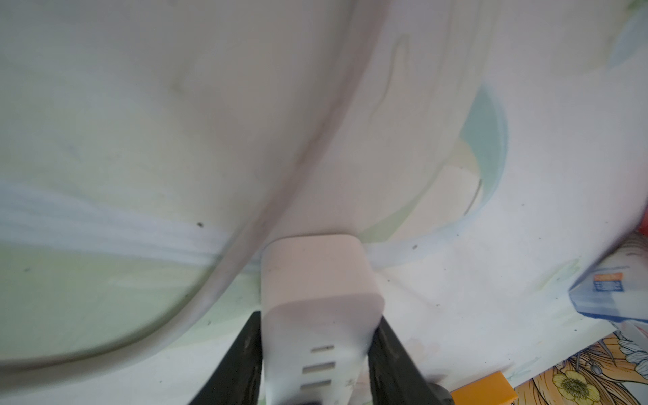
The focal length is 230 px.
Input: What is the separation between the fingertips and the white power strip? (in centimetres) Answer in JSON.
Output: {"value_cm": 3.4}
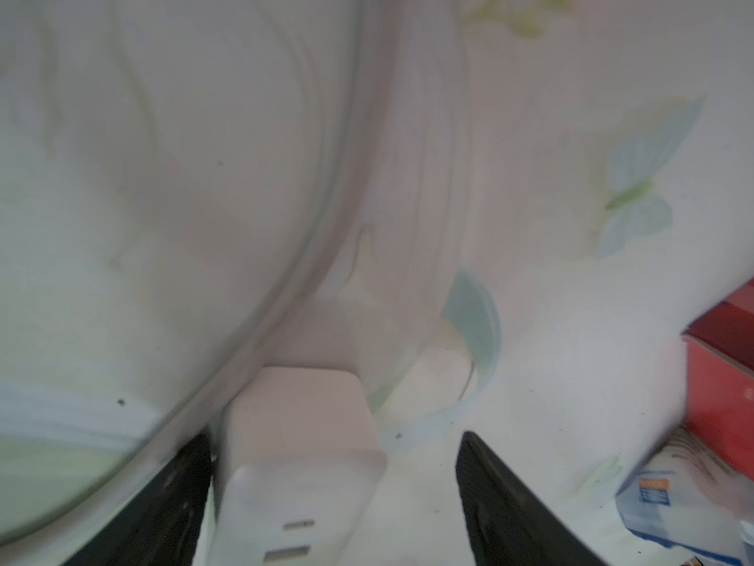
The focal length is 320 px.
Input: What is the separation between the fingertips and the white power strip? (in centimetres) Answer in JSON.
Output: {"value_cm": 2.9}
